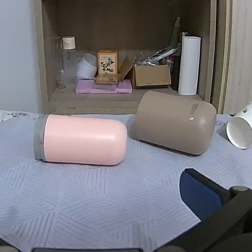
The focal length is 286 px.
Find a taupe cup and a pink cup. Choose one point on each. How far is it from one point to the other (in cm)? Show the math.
Taupe cup: at (176, 121), depth ≈ 36.2 cm
Pink cup: at (82, 139), depth ≈ 34.7 cm
Difference across the image ≈ 12.5 cm
Depth difference = 36.2 - 34.7 = 1.5 cm
Straight-line distance = √(difference across the image² + depth difference²) = √(12.5² + 1.5²) = 12.6 cm
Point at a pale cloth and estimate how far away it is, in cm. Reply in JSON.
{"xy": [90, 205], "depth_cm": 29.2}
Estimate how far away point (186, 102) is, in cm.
36.7
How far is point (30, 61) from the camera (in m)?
1.142
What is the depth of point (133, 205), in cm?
28.9
